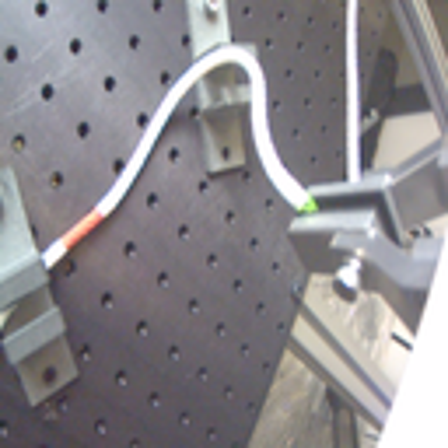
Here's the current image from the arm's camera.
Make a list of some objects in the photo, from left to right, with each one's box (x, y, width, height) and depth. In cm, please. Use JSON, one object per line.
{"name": "gray metal bracket", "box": [0, 168, 77, 238], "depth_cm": 14.2}
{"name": "gray metal bracket", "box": [186, 0, 62, 175], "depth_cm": 20.0}

